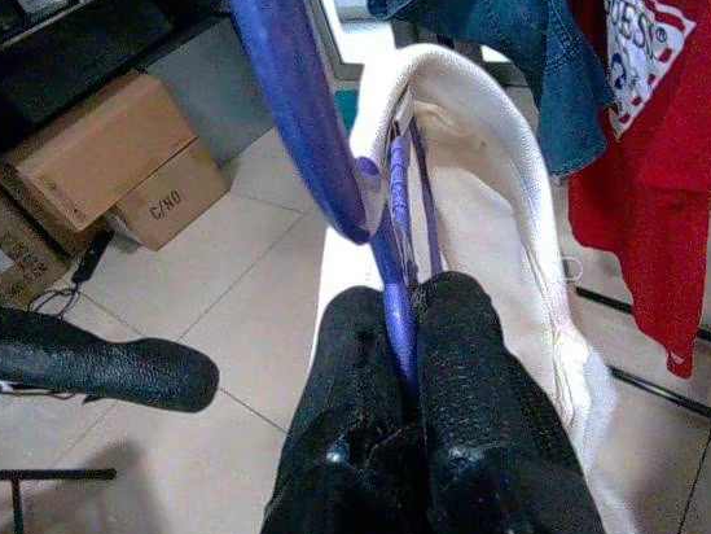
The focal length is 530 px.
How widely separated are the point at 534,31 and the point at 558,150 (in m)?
0.133

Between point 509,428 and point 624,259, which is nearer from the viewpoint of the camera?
point 509,428

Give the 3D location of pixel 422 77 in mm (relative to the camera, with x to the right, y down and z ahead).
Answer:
(19, -53, 144)

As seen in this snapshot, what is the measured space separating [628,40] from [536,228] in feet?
1.473

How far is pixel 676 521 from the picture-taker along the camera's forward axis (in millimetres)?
801

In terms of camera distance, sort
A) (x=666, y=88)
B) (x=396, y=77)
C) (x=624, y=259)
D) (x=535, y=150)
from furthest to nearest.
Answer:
(x=624, y=259), (x=666, y=88), (x=535, y=150), (x=396, y=77)

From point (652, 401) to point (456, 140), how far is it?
3.211ft

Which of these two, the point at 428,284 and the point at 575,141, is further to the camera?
the point at 575,141

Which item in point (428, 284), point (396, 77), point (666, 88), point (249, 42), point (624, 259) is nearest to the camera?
point (249, 42)

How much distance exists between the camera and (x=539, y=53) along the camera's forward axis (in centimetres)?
55.1

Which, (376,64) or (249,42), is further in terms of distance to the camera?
(376,64)

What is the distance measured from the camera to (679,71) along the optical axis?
1.483ft

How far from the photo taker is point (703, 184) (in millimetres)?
447

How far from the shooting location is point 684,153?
0.446 metres

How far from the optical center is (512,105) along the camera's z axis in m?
0.166

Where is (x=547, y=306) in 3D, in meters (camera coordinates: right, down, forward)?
(0.069, 0.014, 0.186)

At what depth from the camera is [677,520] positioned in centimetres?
80.2

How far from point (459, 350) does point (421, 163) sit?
0.292ft

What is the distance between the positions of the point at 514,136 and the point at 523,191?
2.1cm

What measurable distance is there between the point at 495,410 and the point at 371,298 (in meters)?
0.029

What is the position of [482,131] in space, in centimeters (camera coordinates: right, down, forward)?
(4.1, -4.4, 16.8)

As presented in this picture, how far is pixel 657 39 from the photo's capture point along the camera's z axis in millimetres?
471

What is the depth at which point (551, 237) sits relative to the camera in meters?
0.186
